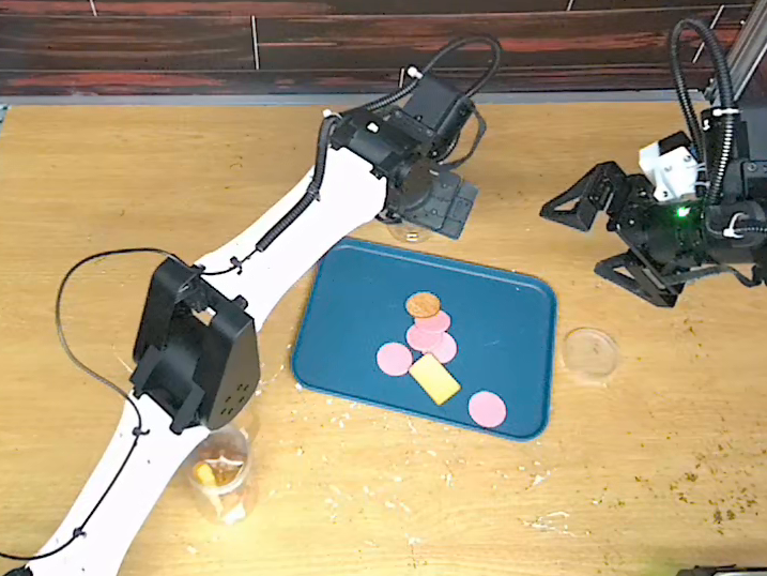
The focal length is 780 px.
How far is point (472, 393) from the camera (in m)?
0.915
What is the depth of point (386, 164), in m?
0.684
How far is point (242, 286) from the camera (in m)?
0.605
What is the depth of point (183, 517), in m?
0.843
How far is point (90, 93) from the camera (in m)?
1.260
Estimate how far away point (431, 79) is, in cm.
77.6
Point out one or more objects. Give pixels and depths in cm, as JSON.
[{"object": "clear jar lid", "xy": [592, 355], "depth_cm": 95.6}]
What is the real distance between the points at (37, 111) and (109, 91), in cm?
11.6
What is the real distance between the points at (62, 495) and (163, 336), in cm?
35.5
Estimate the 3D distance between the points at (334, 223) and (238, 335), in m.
0.133
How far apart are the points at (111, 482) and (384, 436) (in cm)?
35.9
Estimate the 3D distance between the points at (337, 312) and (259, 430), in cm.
17.3
